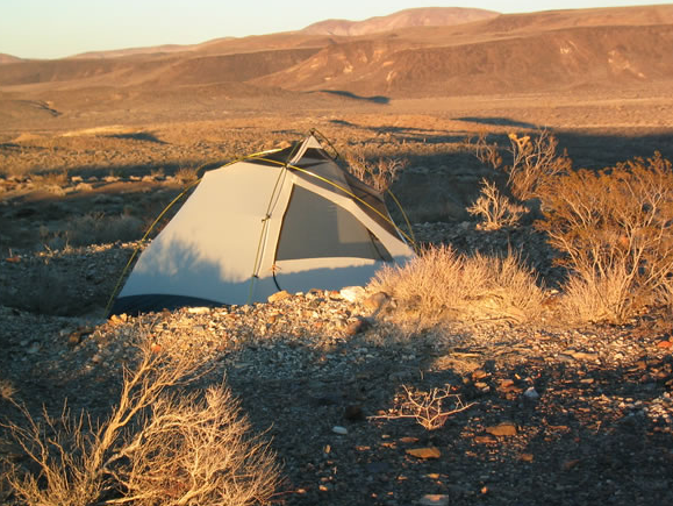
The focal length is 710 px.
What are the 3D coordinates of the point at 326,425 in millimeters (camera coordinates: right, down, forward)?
(-63, 1026, 4229)

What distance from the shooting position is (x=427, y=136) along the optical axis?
101ft

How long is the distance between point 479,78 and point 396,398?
247 feet

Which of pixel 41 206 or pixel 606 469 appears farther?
pixel 41 206

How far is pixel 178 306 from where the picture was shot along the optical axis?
780cm

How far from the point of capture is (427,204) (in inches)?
599

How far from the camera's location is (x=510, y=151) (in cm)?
2239

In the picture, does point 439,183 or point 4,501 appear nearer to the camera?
point 4,501

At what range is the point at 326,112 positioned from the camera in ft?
163

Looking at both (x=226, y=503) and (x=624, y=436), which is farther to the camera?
(x=624, y=436)

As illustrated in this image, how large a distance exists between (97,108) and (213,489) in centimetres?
6199

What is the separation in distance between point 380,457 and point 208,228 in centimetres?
490

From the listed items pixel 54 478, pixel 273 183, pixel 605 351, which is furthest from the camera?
pixel 273 183

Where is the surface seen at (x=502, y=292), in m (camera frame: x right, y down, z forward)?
(1.44, 0.34, 6.14)

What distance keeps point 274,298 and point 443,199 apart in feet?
30.7

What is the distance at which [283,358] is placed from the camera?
5.50m

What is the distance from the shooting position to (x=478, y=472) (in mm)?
3525

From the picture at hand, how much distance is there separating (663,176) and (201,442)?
16.3ft

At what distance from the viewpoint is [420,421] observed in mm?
4140

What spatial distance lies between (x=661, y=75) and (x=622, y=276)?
7562cm

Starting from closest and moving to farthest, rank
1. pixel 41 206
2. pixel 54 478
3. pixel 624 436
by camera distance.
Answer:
pixel 54 478
pixel 624 436
pixel 41 206

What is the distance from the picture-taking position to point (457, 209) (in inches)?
527

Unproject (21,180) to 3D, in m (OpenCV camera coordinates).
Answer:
(-8.70, -1.99, 19.56)
